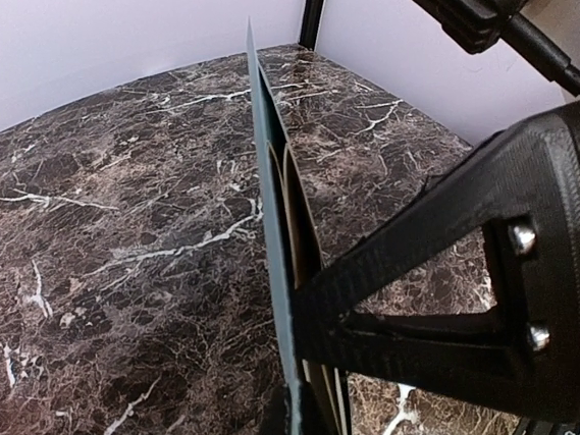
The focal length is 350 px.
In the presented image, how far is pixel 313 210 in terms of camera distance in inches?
14.81

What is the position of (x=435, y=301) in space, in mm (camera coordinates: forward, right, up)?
(316, 142, -82)

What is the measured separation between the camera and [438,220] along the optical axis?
0.208 ft

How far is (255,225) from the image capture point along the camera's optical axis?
35.2 cm

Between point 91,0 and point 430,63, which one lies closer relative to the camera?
point 91,0

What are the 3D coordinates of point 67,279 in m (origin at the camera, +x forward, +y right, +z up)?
(0.275, -0.205, -0.058)

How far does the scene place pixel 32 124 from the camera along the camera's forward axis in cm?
42.2

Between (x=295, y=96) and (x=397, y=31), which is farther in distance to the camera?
(x=397, y=31)

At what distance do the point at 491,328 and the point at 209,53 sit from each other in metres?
0.70

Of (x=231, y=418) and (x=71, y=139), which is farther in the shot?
(x=71, y=139)

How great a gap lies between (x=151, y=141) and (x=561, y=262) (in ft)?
1.48

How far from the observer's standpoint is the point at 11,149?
38.0 cm

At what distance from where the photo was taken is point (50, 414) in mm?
194

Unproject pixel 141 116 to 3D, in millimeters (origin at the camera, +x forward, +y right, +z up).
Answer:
(460, -215, 145)

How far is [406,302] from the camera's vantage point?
31.2 cm

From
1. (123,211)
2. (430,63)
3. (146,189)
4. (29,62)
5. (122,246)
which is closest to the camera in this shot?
(122,246)

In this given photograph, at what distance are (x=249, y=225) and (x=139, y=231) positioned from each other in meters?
0.11

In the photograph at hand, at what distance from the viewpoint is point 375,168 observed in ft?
1.46

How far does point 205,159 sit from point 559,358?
404 millimetres

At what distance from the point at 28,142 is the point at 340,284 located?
51.3 centimetres

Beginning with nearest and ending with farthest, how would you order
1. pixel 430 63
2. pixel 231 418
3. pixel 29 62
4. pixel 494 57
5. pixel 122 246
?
pixel 231 418 → pixel 122 246 → pixel 29 62 → pixel 494 57 → pixel 430 63

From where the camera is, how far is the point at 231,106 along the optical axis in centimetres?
50.3

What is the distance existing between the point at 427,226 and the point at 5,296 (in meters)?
0.35
